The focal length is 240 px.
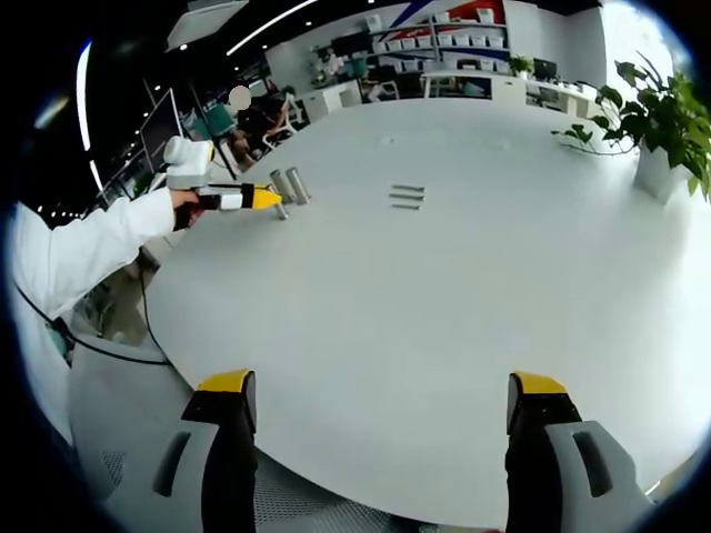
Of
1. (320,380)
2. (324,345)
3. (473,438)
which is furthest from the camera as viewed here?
(324,345)

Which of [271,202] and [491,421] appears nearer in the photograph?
[491,421]

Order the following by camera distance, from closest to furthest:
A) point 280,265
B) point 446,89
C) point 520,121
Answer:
point 280,265 → point 520,121 → point 446,89

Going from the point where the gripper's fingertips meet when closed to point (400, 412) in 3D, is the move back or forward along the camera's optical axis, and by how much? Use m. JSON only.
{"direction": "forward", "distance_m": 0.030}

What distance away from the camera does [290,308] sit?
9.62 inches

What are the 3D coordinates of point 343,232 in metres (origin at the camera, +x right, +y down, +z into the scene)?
(-0.034, -0.051, 0.304)

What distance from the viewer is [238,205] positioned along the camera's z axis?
28.6cm

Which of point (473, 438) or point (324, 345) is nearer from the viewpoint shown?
point (473, 438)

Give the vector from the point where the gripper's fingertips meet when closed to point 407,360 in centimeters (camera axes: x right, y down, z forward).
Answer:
(2.6, 1.1, 5.6)

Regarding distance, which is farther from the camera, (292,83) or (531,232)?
(292,83)

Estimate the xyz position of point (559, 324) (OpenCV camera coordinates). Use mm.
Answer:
(172, 48, 159)

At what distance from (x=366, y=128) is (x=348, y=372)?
0.664 meters

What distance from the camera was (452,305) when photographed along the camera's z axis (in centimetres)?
20.3

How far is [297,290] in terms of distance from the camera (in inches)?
10.18

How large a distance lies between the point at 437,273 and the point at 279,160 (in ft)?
1.967

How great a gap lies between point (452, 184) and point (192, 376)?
44.8 cm

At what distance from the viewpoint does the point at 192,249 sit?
0.410 metres

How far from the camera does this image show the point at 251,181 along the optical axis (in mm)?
549

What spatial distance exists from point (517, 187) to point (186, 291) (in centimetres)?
57.1

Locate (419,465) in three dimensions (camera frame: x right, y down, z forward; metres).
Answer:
(0.035, 0.140, 0.124)

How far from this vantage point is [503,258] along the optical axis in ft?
0.724

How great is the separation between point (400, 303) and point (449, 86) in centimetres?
494.6

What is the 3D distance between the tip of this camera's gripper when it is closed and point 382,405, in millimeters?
56

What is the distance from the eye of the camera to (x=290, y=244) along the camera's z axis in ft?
1.035

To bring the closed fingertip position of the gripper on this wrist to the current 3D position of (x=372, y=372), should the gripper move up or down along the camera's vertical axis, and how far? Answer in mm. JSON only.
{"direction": "down", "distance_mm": 21}

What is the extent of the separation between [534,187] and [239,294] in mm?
459

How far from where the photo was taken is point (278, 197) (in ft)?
1.082
